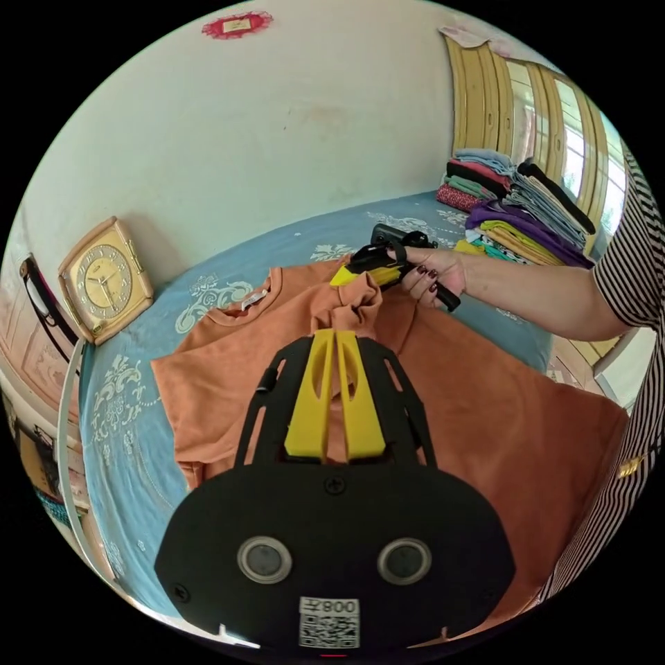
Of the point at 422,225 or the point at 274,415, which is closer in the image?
the point at 274,415

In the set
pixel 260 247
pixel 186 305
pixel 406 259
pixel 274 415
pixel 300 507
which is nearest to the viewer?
pixel 300 507

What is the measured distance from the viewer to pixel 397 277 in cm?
28.6

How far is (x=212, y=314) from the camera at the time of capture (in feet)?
1.45

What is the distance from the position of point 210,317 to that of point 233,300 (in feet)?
0.29

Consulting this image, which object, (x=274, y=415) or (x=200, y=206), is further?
(x=200, y=206)

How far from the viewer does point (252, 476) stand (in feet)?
0.15

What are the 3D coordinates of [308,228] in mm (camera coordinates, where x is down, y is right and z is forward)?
(-466, -116, 742)

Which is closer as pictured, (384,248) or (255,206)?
(384,248)

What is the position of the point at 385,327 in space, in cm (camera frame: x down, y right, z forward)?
(-2.2, 9.2, 35.6)

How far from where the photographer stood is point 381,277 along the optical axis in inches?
10.41

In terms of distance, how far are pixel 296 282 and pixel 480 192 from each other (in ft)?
4.14

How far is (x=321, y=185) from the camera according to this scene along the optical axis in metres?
0.75

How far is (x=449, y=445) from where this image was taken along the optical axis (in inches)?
9.22

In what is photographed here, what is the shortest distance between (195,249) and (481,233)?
3.396 feet

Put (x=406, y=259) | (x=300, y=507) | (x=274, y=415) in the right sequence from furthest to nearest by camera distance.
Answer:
(x=406, y=259), (x=274, y=415), (x=300, y=507)

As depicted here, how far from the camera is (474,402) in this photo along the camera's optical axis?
0.870 feet

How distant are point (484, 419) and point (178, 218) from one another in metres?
1.05

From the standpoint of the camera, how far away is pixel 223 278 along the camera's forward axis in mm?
572

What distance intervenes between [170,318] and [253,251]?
0.38 meters

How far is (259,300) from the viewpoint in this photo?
47.9 cm

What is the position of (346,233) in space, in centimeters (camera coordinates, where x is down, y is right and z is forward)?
(-41.1, 4.1, 69.4)

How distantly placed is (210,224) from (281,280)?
0.48 meters
